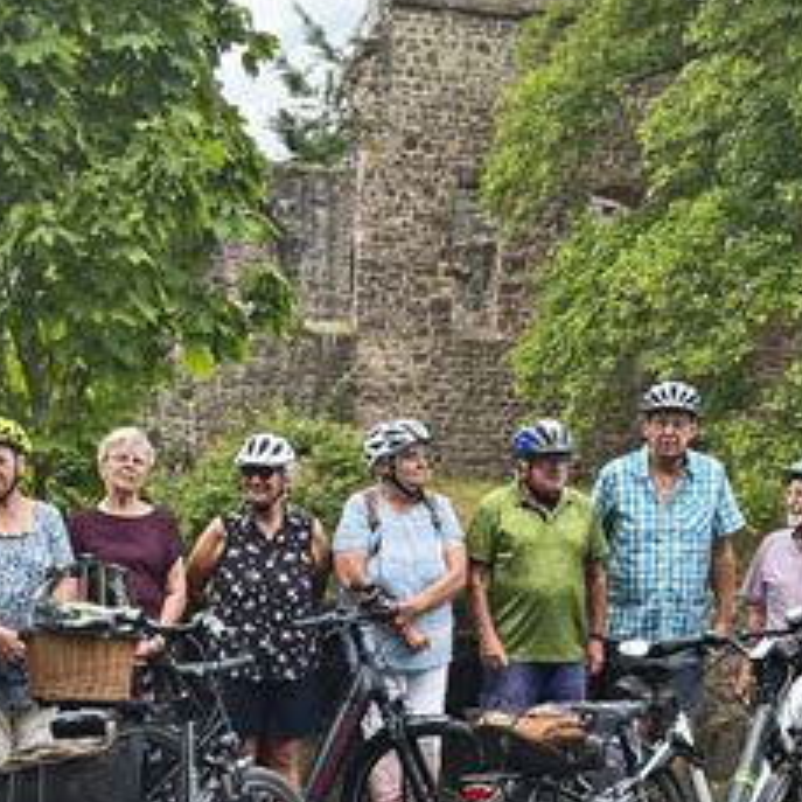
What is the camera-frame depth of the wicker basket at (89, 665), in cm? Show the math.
Edge pixels: (26, 665), (136, 665)
Physical span across the view ~ 35.4 cm
Apparent span = 136 - 26 = 110 px
Focal length ~ 1610 px
Depth = focal length * physical span / apparent span = 1610 * 35.4 / 110 = 518.1 cm
